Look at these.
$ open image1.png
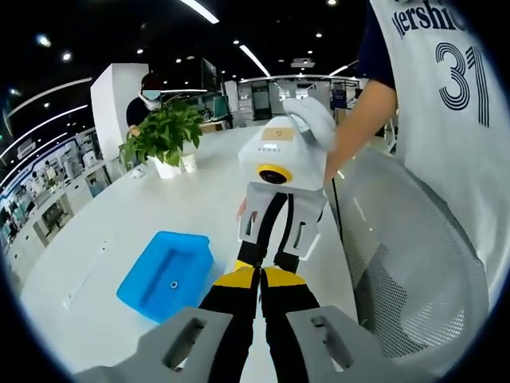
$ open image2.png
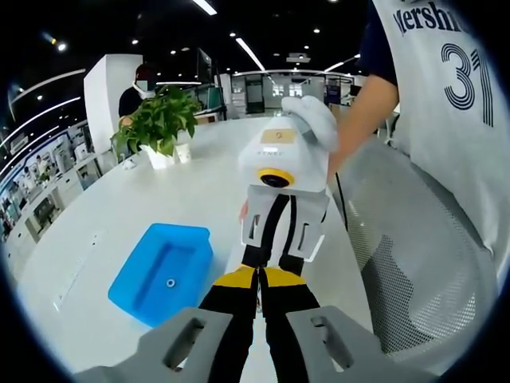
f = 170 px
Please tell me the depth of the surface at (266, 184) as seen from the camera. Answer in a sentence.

From where the picture was taken, the surface at (266, 184) is about 5 in away.

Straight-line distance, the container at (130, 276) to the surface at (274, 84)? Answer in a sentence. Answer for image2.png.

In the real scene, the container at (130, 276) and the surface at (274, 84) are separated by 232 in, point to point.

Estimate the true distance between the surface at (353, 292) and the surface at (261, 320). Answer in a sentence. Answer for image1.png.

The distance from the surface at (353, 292) to the surface at (261, 320) is 6 in.

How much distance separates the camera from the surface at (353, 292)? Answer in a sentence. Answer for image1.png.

Looking through the camera, the surface at (353, 292) is about 8 in away.

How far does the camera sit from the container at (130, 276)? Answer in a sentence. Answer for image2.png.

The distance between the camera and the container at (130, 276) comes out to 7 in.

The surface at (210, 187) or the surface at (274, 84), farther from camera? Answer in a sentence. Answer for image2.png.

Between the surface at (274, 84) and the surface at (210, 187), the one that lies farther from the camera is the surface at (274, 84).

